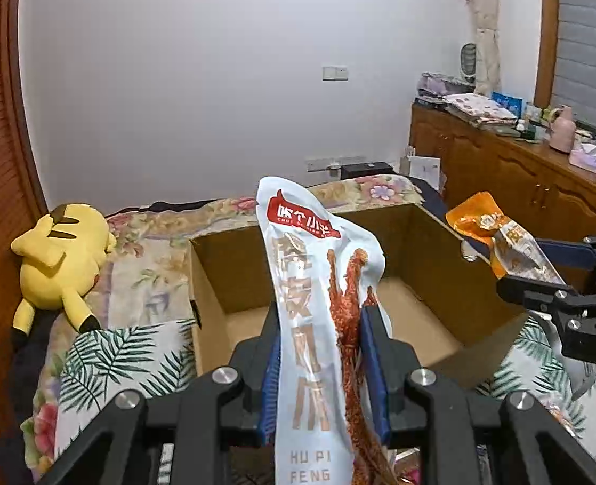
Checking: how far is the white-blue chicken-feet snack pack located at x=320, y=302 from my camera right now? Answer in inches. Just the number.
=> 4.6
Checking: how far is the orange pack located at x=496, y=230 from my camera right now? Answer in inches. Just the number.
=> 7.6
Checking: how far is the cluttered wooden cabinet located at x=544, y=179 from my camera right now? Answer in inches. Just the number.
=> 46.0
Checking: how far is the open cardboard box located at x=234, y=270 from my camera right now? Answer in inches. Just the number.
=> 15.9
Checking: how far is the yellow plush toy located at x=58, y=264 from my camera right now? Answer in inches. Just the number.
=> 27.2
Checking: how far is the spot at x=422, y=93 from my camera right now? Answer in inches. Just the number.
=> 78.0
